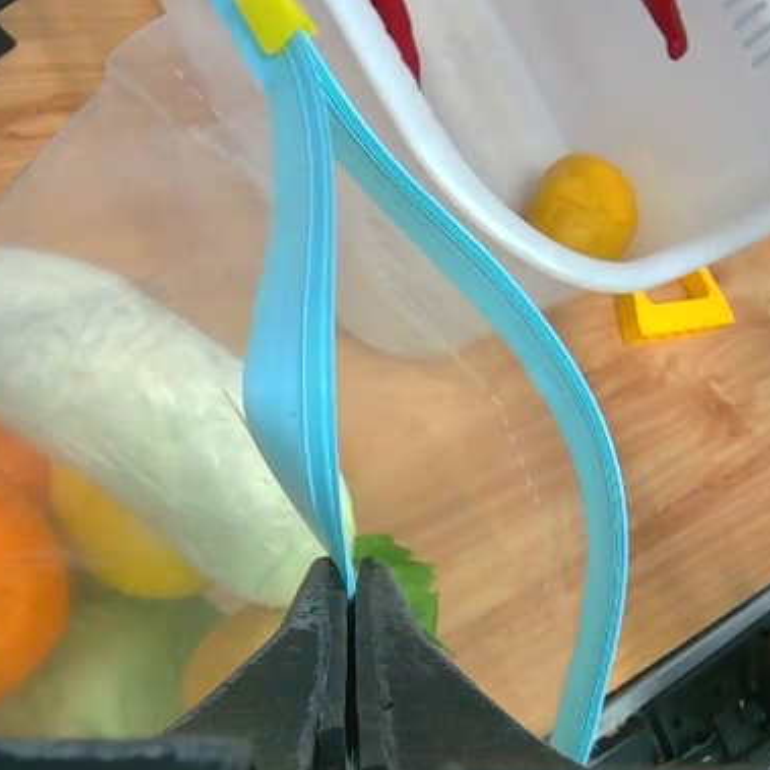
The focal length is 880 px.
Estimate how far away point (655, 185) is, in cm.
51.0
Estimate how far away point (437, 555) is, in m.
0.442
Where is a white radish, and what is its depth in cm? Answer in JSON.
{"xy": [90, 368], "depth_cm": 20.9}
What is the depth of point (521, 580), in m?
0.463
